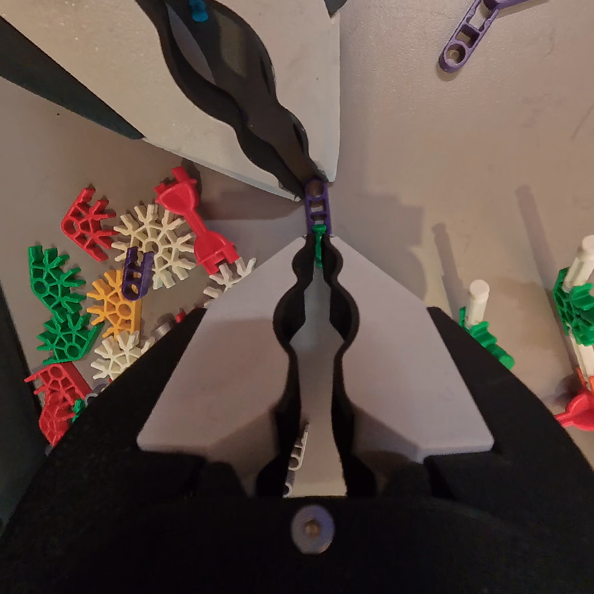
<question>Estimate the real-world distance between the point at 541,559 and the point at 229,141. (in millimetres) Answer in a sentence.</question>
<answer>The segment joining the point at 541,559 and the point at 229,141 has a length of 117 millimetres.</answer>
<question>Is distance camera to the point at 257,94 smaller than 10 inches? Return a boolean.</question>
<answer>true</answer>
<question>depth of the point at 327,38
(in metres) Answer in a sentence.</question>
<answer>The camera is separated from the point at 327,38 by 0.093 metres.</answer>
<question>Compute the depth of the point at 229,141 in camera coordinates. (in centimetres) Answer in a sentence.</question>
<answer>The point at 229,141 sits 11.2 centimetres from the camera.</answer>
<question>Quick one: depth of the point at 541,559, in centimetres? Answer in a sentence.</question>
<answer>The distance from the camera to the point at 541,559 is 4.8 centimetres.</answer>
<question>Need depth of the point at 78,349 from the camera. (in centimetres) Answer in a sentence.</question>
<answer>The camera sees the point at 78,349 at a depth of 19.4 centimetres.</answer>
